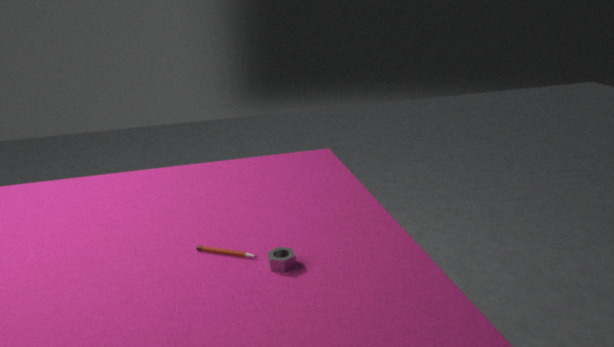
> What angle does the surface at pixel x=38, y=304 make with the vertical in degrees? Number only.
90
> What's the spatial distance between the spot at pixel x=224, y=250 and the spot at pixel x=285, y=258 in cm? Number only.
11
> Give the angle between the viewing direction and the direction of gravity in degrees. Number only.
69
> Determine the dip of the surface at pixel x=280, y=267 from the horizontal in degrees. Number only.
90
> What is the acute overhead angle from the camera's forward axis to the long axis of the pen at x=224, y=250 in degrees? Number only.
70
